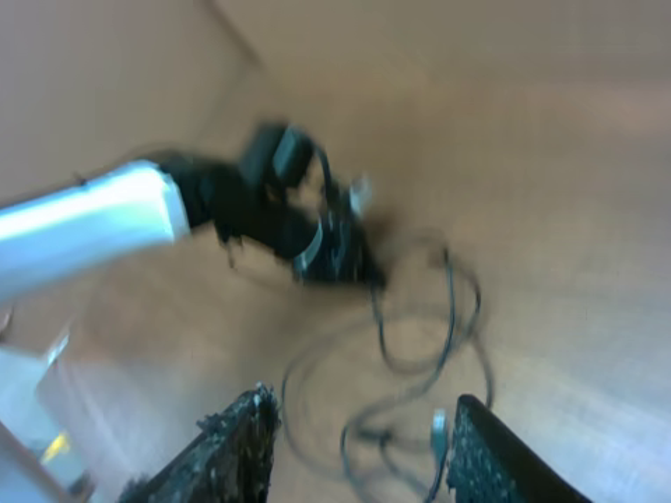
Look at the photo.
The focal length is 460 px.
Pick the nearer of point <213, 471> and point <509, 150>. Point <213, 471>
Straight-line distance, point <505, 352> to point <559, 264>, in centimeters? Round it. 11 centimeters
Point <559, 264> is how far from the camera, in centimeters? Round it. 47 centimeters
